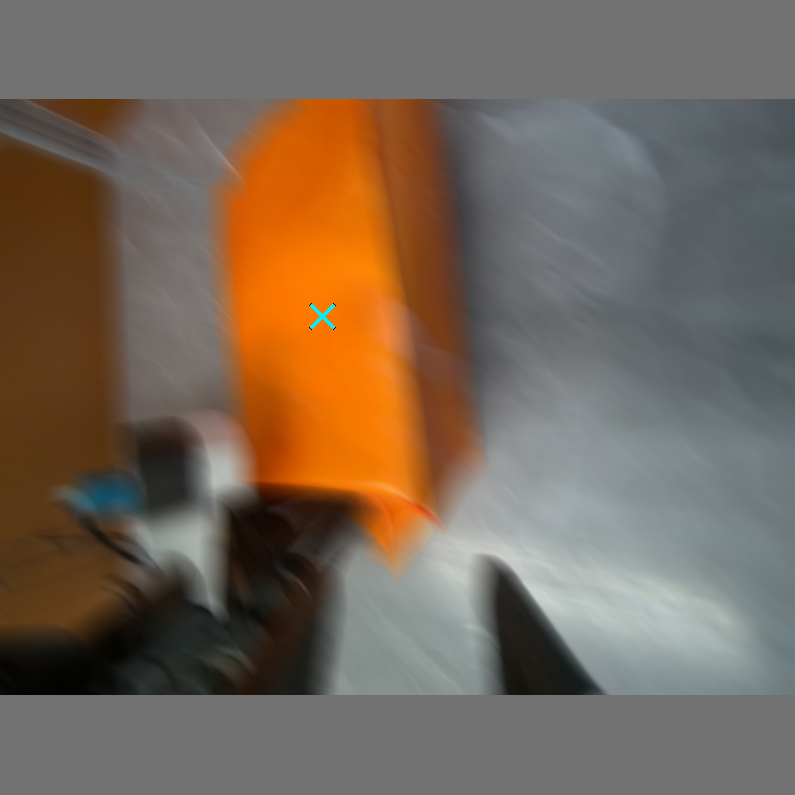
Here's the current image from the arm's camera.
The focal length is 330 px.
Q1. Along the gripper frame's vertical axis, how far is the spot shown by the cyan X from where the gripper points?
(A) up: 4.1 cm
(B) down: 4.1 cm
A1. A

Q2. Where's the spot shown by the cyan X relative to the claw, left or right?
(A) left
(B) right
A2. A

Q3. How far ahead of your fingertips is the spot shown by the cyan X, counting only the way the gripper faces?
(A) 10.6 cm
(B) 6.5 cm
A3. A

